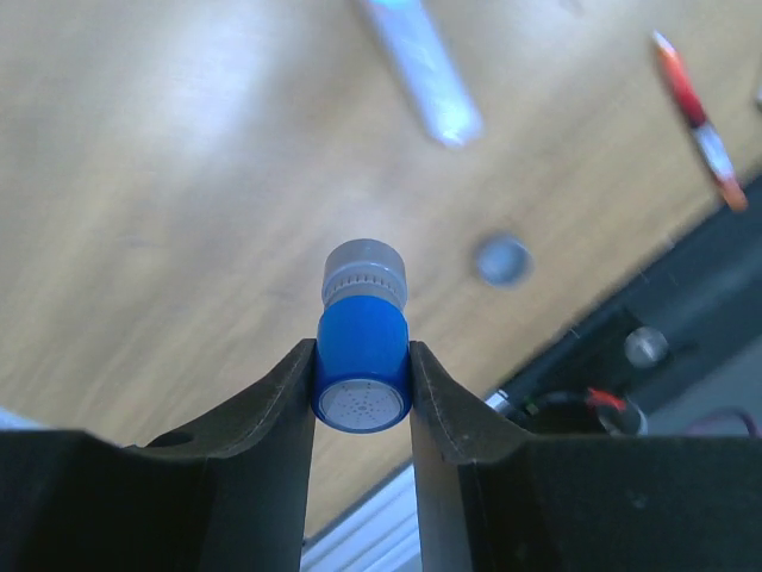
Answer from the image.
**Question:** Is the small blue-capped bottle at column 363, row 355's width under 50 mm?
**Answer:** yes

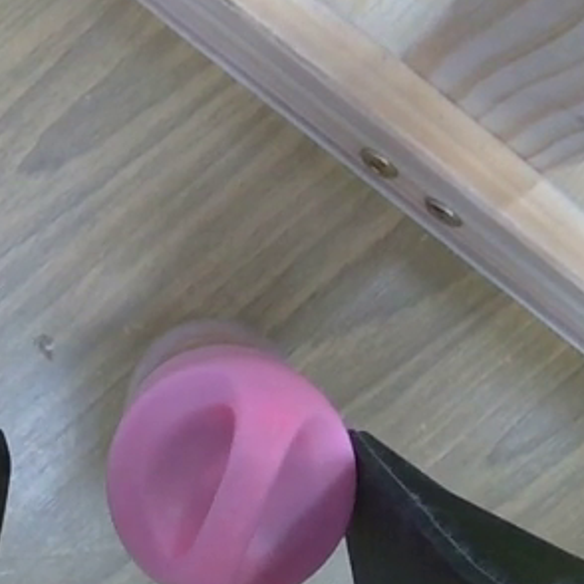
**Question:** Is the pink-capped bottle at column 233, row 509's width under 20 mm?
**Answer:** no

